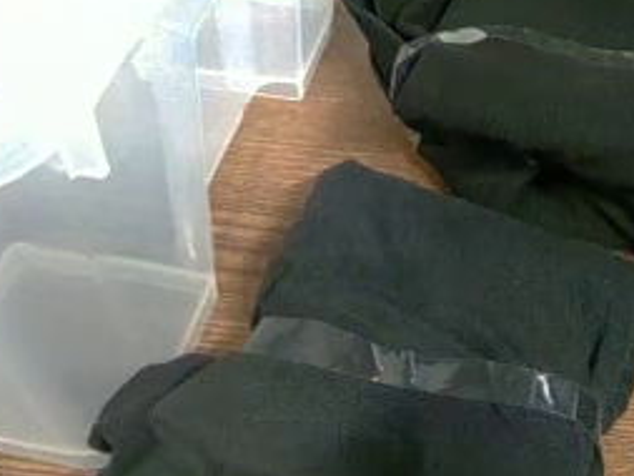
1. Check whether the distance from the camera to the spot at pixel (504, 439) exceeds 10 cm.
Yep.
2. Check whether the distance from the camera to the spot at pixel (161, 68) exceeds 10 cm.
Yep.
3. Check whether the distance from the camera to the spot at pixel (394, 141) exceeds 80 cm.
Nope.
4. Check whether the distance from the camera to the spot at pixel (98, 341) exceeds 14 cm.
Yep.
